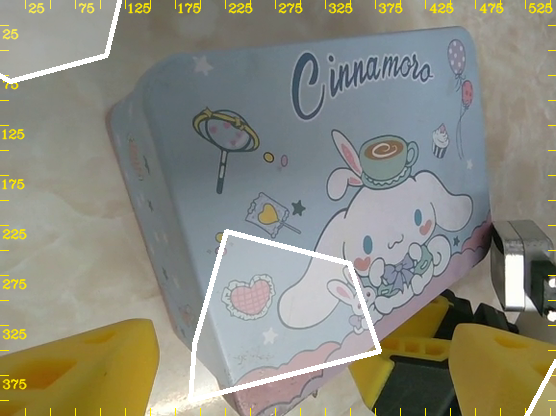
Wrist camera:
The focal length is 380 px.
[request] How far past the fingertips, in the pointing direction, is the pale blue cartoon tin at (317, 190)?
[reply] About 5.9 cm along the axis.
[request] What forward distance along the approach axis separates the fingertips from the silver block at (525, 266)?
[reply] Something like 8.7 cm.
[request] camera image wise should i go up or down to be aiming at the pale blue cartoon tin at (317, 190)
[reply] Shift up, then it points at the pale blue cartoon tin at (317, 190).
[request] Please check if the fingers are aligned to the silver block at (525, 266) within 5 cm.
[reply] No.
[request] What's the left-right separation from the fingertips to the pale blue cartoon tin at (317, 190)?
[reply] About 0.5 cm to the right, I think.
